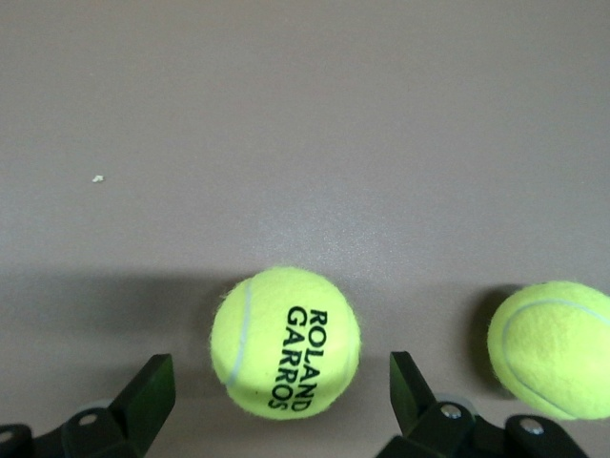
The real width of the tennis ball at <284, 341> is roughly 2.6 in.
